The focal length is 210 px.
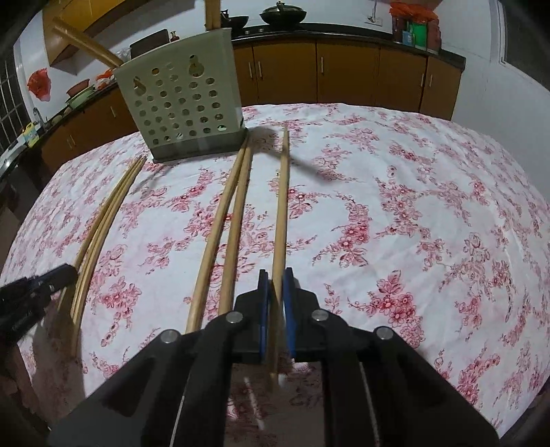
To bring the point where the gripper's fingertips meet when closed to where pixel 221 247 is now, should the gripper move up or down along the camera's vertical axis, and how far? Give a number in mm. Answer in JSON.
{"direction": "up", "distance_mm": 20}

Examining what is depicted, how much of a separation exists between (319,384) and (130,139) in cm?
46.8

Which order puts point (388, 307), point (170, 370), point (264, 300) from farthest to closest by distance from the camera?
point (388, 307), point (264, 300), point (170, 370)

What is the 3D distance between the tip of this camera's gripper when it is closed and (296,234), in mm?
41

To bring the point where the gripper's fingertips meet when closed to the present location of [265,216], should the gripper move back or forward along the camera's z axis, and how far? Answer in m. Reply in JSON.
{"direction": "forward", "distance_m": 0.039}

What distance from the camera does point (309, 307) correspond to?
0.273ft

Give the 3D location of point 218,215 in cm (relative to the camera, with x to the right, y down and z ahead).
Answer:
(-4.5, -0.7, 16.6)

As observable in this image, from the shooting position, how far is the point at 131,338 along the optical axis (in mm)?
109

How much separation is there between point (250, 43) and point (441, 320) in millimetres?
1417

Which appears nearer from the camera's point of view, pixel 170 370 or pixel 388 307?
pixel 170 370

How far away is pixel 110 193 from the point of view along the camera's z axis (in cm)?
21.3

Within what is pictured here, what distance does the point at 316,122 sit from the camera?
0.271 meters

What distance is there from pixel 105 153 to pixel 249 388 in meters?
0.470

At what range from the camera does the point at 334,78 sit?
3.497ft

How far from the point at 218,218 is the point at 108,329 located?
13.2cm

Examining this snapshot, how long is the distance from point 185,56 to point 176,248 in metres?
0.179

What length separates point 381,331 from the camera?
6.3 cm

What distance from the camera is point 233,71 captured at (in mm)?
184

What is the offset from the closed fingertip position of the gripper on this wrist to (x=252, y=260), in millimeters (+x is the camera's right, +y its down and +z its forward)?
(-16, -12, 14)

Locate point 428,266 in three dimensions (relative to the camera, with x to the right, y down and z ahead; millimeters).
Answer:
(113, 31, 122)

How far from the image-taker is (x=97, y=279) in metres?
0.139

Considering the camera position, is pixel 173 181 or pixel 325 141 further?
pixel 325 141

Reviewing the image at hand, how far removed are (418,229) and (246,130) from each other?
0.752 ft

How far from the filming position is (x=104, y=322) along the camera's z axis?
114mm

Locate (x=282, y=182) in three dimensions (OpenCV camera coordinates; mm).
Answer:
(8, -38, 190)

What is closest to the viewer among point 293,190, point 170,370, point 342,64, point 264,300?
point 170,370
